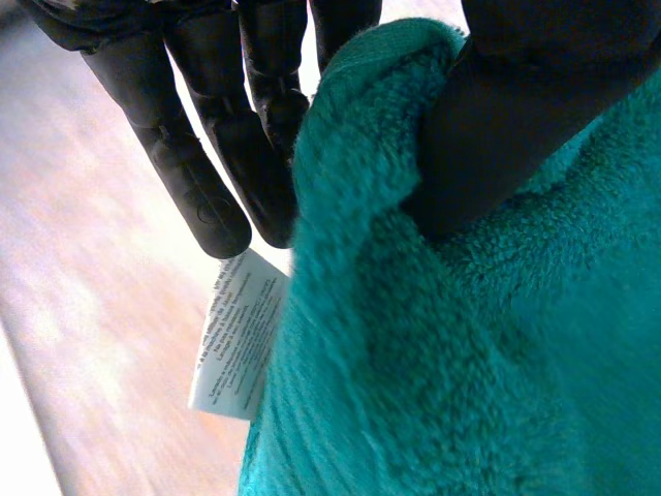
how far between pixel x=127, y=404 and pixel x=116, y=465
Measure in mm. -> 86mm
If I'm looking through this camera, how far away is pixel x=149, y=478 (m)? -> 0.587m
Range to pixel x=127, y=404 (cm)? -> 61.3cm
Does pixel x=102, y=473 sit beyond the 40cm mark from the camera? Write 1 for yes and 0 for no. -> 1
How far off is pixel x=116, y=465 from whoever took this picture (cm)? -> 59.3cm
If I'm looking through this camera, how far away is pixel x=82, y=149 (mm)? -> 709mm
